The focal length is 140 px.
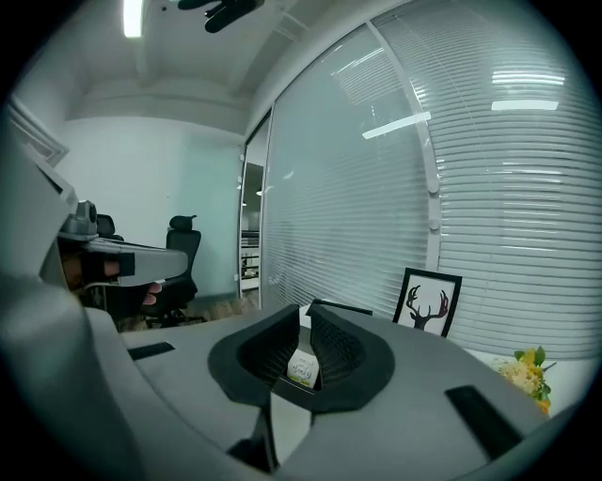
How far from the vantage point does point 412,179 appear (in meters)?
0.344

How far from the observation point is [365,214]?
0.475 m

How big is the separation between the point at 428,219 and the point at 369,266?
0.241 m

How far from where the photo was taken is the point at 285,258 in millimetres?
873

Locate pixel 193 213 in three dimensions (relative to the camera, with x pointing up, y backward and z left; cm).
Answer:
(29.8, -147.5, 133.8)

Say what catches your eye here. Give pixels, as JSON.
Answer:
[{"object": "remote", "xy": [303, 368]}]

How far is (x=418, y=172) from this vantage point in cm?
32.7

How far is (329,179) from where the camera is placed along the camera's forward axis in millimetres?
595

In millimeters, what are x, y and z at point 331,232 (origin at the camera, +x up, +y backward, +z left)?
(24, -595, -123)

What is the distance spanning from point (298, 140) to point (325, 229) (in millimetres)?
593

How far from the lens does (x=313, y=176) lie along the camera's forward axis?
67.3 cm

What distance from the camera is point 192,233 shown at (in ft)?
3.765

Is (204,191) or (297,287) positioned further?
(204,191)

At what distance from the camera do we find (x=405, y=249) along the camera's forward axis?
369 millimetres

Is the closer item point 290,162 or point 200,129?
point 290,162

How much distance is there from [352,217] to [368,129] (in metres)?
0.353

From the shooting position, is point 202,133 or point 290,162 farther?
point 202,133

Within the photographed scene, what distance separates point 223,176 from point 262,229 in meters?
1.165
